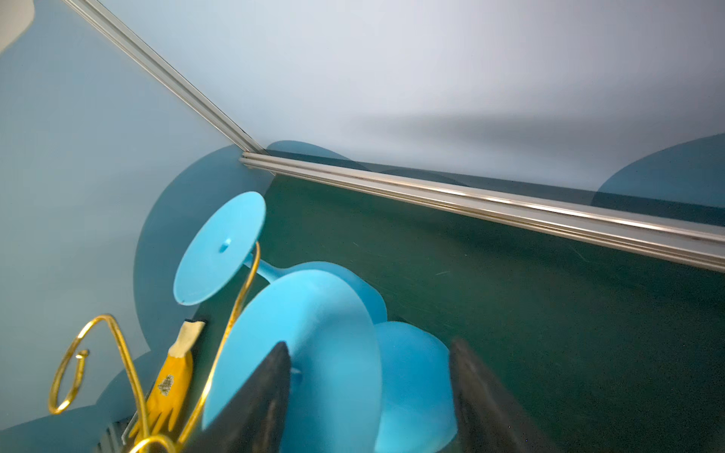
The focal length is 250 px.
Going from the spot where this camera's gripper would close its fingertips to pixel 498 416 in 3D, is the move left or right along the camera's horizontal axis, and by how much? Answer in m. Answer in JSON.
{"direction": "right", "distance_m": 0.033}

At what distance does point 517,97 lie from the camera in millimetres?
261

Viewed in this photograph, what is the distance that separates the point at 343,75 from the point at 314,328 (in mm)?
338

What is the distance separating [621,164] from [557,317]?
0.18 m

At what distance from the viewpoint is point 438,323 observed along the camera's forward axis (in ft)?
1.28

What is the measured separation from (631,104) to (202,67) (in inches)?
26.33

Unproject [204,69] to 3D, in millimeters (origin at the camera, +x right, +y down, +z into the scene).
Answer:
(-330, -275, 526)

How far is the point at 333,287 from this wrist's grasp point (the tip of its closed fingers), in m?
0.03

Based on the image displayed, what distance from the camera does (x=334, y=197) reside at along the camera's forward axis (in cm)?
62.6

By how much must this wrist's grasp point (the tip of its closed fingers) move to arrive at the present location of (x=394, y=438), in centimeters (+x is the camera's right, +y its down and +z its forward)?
(1.6, 6.5, 4.3)

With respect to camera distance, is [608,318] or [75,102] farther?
[75,102]

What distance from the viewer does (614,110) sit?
0.750 ft

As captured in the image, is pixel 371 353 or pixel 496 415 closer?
pixel 496 415

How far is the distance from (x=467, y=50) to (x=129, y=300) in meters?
0.86

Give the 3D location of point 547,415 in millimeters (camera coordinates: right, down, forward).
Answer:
(212, 220, 293)

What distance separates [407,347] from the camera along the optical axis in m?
0.16

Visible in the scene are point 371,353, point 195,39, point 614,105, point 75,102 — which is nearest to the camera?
point 371,353

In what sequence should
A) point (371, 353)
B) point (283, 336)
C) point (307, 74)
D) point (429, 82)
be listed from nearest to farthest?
point (371, 353) < point (283, 336) < point (429, 82) < point (307, 74)

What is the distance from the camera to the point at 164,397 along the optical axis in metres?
0.56

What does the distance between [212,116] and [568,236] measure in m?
0.80

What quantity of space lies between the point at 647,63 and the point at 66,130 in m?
0.87

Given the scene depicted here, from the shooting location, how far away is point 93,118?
530mm

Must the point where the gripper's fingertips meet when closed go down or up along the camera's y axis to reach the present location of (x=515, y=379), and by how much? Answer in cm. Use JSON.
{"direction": "down", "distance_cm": 14.7}

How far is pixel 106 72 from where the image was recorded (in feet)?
1.74

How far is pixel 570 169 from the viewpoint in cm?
30.8

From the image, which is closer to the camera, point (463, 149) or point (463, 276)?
point (463, 149)

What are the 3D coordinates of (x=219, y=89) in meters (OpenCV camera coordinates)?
(-0.323, -0.258, 0.571)
